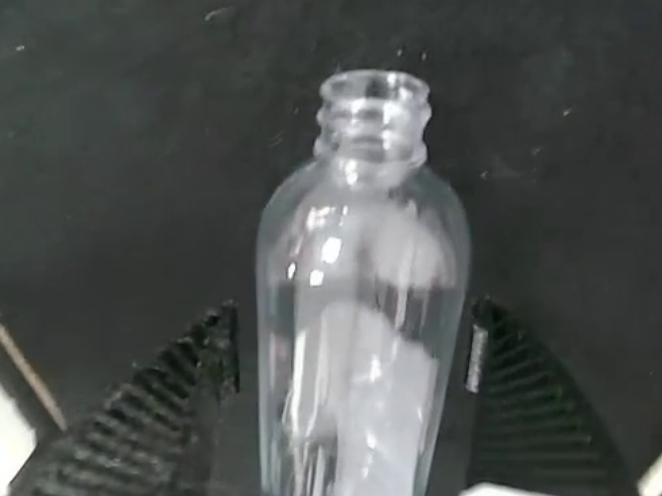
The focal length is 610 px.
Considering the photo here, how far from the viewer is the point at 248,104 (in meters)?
0.135

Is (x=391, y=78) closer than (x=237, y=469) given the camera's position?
Yes

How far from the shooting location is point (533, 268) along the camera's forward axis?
0.143m

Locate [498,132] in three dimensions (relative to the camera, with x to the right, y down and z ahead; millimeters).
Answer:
(34, -24, 128)

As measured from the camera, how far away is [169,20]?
0.129m

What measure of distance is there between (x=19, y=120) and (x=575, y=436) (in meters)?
0.138

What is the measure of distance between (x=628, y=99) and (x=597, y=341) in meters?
0.058

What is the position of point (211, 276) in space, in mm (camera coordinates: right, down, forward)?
(-32, 8, 161)

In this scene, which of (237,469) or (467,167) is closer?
(467,167)

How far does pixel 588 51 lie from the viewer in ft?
0.387

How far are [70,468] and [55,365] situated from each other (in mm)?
116

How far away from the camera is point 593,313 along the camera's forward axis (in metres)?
0.145

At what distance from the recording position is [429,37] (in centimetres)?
12.1

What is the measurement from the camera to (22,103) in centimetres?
14.5

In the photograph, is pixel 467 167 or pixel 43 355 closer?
pixel 467 167

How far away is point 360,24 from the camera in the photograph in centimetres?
12.2

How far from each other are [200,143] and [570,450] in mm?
98
